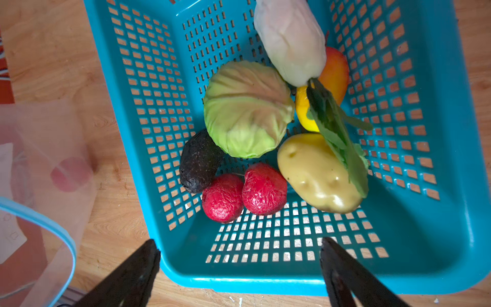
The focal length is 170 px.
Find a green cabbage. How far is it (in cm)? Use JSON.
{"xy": [249, 107], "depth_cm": 15.4}
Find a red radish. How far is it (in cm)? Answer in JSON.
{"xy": [265, 186], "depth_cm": 19.1}
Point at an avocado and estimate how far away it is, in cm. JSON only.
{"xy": [202, 157], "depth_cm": 20.4}
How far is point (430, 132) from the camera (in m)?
0.109
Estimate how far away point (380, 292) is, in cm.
5.9
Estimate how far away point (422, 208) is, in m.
0.128
